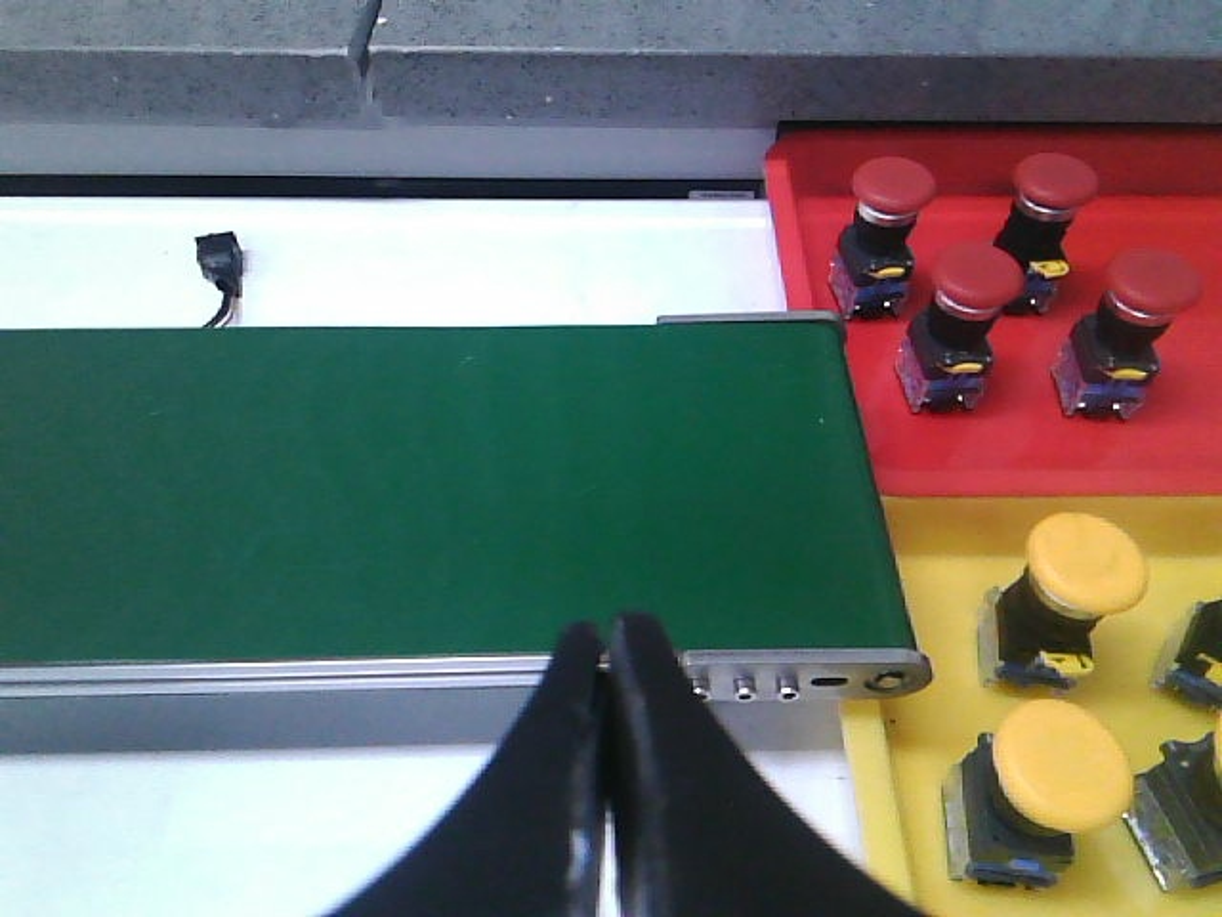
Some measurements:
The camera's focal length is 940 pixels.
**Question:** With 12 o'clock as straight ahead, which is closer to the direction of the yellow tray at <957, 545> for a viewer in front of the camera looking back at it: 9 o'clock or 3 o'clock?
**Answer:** 9 o'clock

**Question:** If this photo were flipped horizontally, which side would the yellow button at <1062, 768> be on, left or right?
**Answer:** left

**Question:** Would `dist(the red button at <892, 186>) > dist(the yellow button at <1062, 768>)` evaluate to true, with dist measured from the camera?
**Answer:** yes

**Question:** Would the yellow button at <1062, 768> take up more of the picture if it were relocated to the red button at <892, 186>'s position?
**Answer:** no

